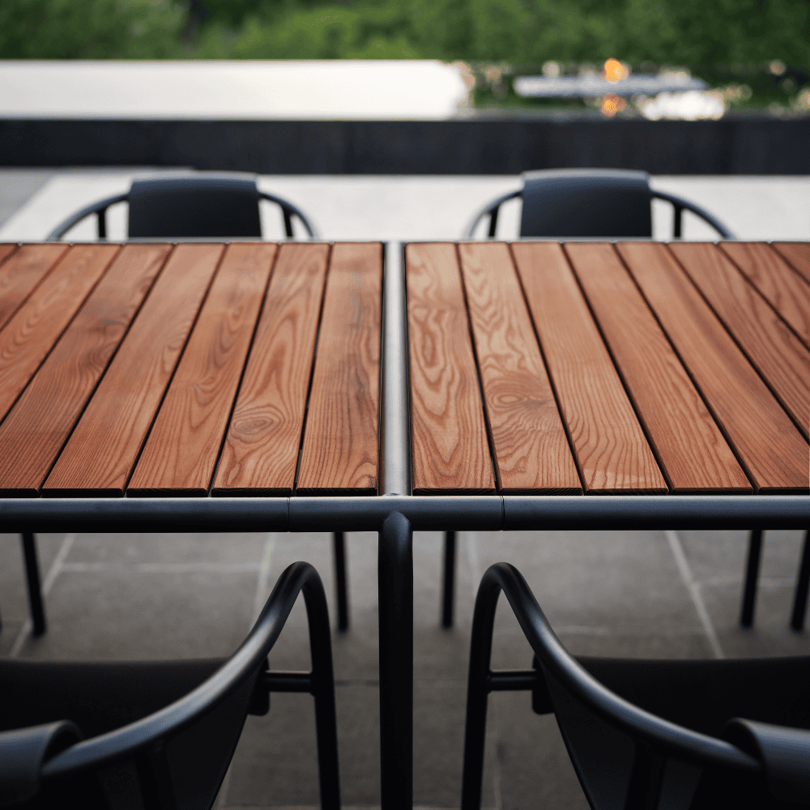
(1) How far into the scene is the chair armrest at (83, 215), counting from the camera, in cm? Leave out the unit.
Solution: 250.7
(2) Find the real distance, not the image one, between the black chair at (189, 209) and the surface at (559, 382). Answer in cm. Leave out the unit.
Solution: 107.2
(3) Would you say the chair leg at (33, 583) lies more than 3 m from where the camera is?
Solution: No.
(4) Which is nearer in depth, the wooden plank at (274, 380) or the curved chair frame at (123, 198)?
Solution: wooden plank
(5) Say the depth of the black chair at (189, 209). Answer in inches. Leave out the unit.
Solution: 101.2
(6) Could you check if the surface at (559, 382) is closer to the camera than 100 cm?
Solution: No.
